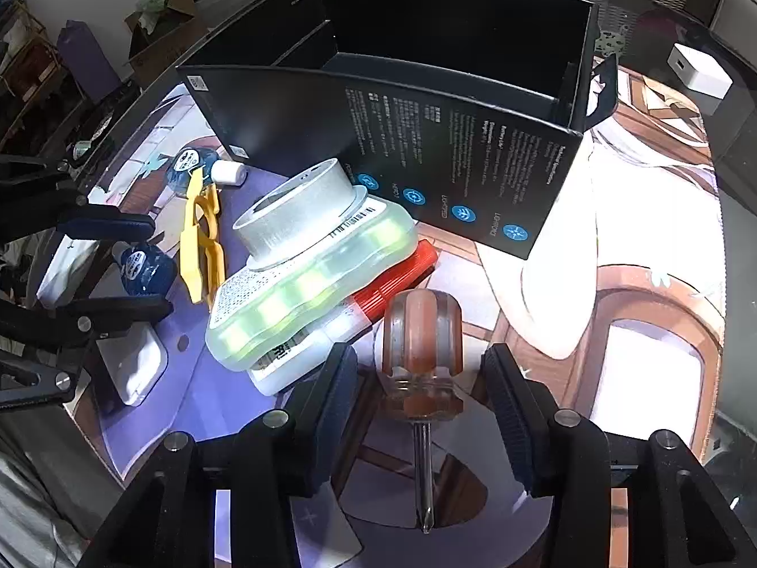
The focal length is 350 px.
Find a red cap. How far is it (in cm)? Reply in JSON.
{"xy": [399, 276], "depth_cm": 12.0}
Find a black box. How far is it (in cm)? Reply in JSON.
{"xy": [447, 84], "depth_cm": 19.4}
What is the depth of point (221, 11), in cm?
136.6
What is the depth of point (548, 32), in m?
0.148
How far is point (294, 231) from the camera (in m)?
0.110
